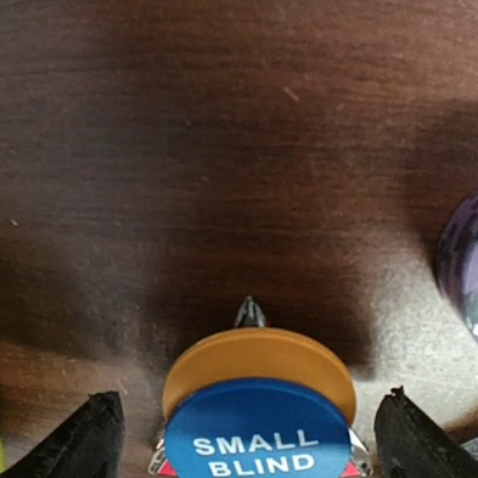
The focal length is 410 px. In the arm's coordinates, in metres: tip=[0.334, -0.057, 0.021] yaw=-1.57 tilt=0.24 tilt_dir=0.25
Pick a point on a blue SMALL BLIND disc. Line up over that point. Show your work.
Blue SMALL BLIND disc: at (258, 439)
Where the gripper would land: (249, 416)
Gap right in the picture ≈ 0.003 m
Gap up in the picture ≈ 0.000 m
Picture right, in the arm's axes = (cos(yaw), sin(yaw)) = (cos(-1.57), sin(-1.57)) = (0.001, -1.000)
Picture up, in the arm's axes = (-sin(yaw), cos(yaw)) = (1.000, 0.001)
Move = gap right * picture right + gap up * picture up = 0.003 * (0.001, -1.000) + 0.000 * (1.000, 0.001) = (0.000, -0.003) m
New position = tip + move = (0.334, -0.057) + (0.000, -0.003) = (0.334, -0.060) m
Distance to move = sqrt(0.000^2 + (-0.003)^2) = 0.003 m
Lined up before moving (within 0.02 m)? 0.003 < 0.02, so yes
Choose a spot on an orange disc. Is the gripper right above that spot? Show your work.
Orange disc: at (258, 358)
Where the gripper would land: (249, 416)
Gap right in the picture ≈ 0.002 m
Gap up in the picture ≈ 0.021 m
Picture right, in the arm's axes = (cos(yaw), sin(yaw)) = (cos(-1.57), sin(-1.57)) = (0.001, -1.000)
Picture up, in the arm's axes = (-sin(yaw), cos(yaw)) = (1.000, 0.001)
Move = gap right * picture right + gap up * picture up = 0.002 * (0.001, -1.000) + 0.021 * (1.000, 0.001) = (0.021, -0.002) m
New position = tip + move = (0.334, -0.057) + (0.021, -0.002) = (0.355, -0.059) m
Distance to move = sqrt(0.021^2 + (-0.002)^2) = 0.021 m
Lined up (within 0.02 m)? 0.021 >= 0.02, so no
